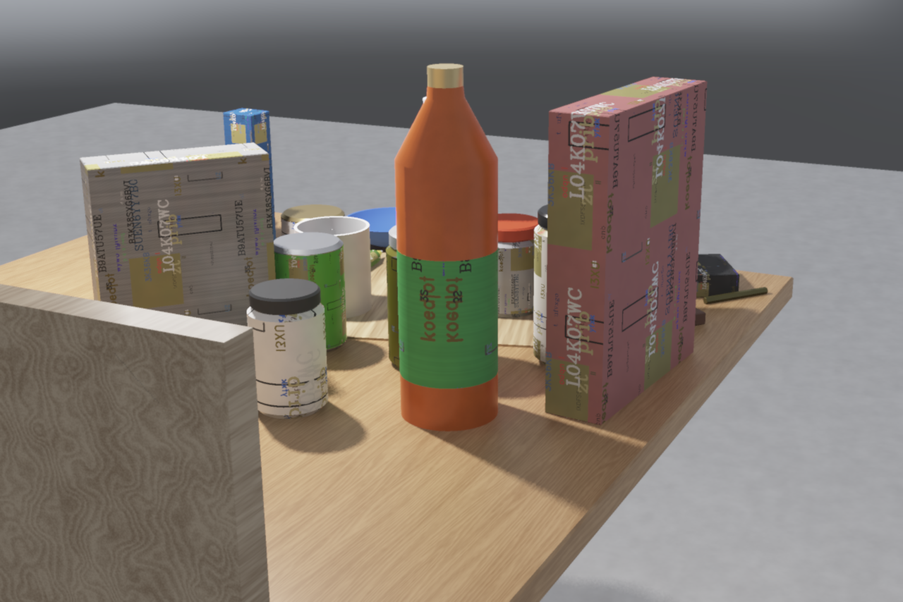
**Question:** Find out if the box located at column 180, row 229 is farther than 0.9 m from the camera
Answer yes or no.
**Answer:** yes

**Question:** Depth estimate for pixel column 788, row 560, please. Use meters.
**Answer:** about 2.51 m

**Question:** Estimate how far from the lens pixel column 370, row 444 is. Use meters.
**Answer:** about 1.12 m

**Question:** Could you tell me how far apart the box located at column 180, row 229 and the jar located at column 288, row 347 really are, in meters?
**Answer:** about 0.18 m

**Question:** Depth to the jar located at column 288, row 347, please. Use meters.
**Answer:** about 1.14 m

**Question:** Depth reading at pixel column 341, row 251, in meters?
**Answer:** about 1.31 m

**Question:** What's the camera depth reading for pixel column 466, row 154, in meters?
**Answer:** about 1.07 m

